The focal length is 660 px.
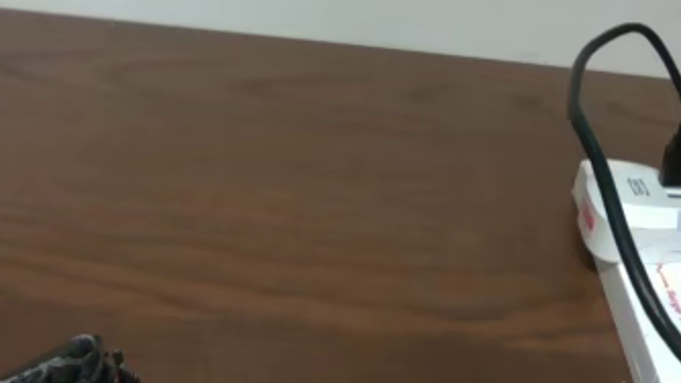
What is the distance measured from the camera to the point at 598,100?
1.711 ft

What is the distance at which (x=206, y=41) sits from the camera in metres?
0.603

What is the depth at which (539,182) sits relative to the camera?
424mm

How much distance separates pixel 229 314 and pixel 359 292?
2.55 inches

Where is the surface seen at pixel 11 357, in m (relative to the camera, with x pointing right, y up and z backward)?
(-0.142, -0.072, -0.316)

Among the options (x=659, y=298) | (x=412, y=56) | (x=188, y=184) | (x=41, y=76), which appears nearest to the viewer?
(x=659, y=298)

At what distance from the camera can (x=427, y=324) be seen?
12.81 inches

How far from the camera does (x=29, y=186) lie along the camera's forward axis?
0.421m

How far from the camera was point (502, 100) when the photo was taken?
0.519 meters

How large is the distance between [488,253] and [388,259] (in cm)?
5.7

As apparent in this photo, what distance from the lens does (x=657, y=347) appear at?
0.284 meters

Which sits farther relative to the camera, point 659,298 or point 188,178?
point 188,178

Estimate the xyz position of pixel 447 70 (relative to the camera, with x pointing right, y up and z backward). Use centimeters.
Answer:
(9.3, 10.5, -56.1)

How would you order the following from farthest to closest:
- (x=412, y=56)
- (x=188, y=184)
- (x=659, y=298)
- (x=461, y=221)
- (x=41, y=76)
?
(x=412, y=56), (x=41, y=76), (x=188, y=184), (x=461, y=221), (x=659, y=298)

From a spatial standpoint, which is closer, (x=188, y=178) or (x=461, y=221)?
(x=461, y=221)

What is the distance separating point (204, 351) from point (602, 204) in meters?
0.207

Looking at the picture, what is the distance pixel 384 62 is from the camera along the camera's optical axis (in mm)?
575

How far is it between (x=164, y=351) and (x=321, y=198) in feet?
0.440

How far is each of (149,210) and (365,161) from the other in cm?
13.7

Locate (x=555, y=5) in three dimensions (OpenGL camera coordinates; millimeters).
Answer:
(191, 166, -560)

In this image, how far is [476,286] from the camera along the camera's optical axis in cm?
34.6

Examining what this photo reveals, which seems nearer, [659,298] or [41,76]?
[659,298]

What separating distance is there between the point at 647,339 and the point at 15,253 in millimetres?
321
